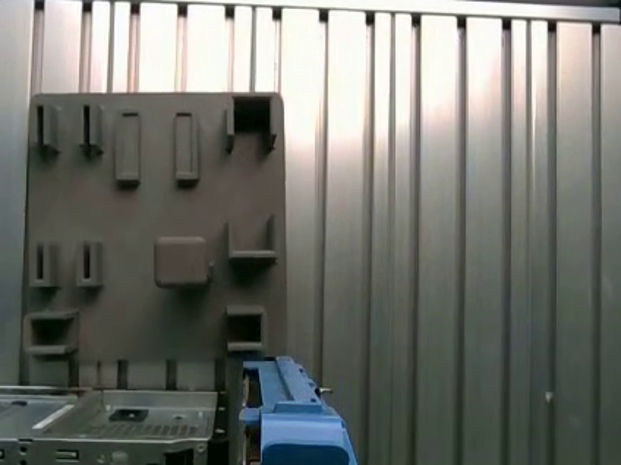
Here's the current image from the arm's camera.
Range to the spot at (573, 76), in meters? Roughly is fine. 0.53 meters
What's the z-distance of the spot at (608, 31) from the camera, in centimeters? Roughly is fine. 54 centimeters
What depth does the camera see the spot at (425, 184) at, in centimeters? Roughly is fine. 50 centimeters
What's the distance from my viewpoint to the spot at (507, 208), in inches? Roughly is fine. 20 inches
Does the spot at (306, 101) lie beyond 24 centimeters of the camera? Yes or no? Yes
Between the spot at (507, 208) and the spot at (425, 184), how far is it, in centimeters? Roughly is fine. 7 centimeters
